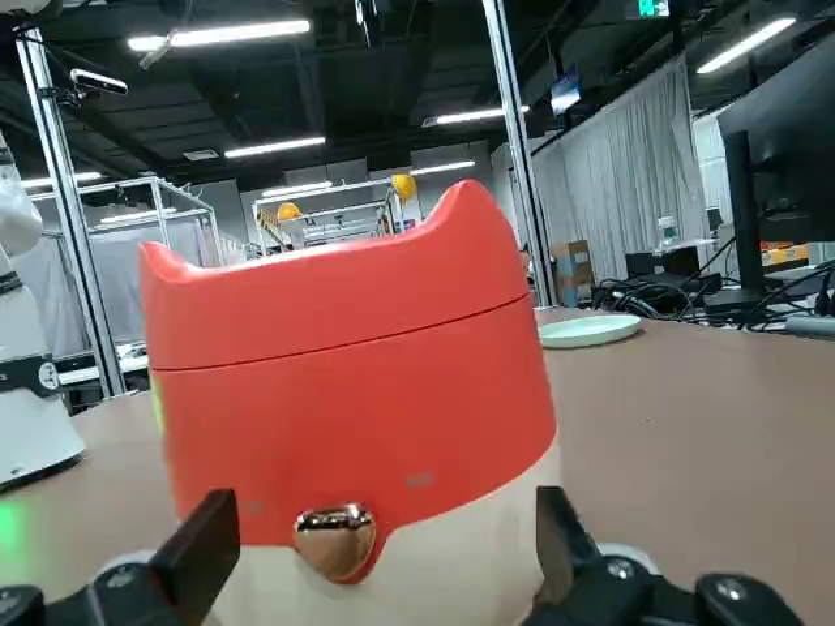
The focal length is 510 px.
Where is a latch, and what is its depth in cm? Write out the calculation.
Location: (335, 537)
Edges: (296, 547), (376, 541)
Span in the image = √((376 − 296)² + (547 − 541)²) = 80 px
Physical span ≈ 2.5 cm
Depth = focal length × physical span / span in the image = 510 × 2.5 / 80 = 15.9 cm
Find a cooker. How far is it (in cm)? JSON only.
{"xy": [380, 445], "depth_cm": 16.0}
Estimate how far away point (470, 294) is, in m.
0.171
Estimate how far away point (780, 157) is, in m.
0.938
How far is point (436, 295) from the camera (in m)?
0.164
